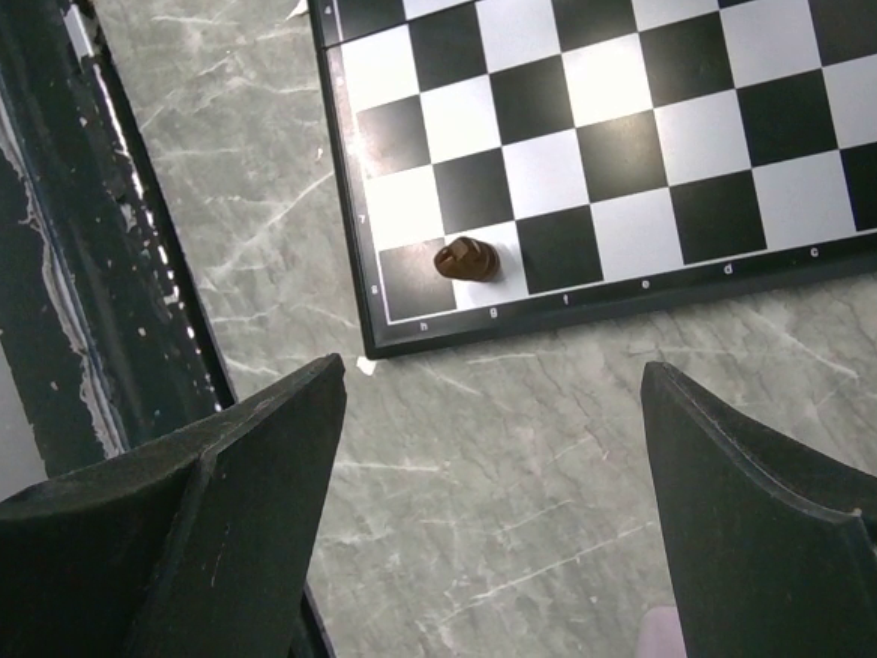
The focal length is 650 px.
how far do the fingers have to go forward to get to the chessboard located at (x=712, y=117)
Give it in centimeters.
13.3 cm

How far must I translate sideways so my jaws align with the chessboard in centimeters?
Right 8.2 cm

